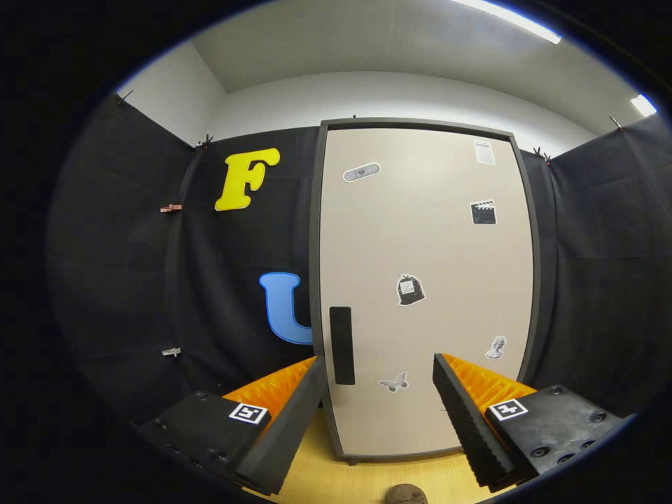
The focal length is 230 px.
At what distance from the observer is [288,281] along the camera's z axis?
82.1 cm

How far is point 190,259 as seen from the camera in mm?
842

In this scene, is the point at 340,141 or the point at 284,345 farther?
the point at 284,345

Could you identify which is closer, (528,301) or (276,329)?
(528,301)

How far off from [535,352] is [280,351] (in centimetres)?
119.4

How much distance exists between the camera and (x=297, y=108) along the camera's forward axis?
963 millimetres

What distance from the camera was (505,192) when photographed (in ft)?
0.97

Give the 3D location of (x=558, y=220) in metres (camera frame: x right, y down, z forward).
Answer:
(1.105, -0.207, 0.744)

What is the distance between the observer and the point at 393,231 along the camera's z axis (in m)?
0.32

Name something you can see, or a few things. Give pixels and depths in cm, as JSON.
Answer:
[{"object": "dark vertical handle", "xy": [341, 345], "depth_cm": 31.4}, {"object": "tall shoe cabinet", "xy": [423, 280], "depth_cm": 30.4}]

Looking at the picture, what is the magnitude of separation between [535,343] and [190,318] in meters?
1.60

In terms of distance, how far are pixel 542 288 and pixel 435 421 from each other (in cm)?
93.6

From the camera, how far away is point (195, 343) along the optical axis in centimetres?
77.3

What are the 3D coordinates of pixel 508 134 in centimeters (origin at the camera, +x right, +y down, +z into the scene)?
(32.8, -28.5, 30.5)

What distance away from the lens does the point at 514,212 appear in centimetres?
28.8

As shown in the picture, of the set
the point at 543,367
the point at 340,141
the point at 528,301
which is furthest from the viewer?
the point at 543,367

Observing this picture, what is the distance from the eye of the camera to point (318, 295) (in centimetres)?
32.9

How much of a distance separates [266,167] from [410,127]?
0.72 m
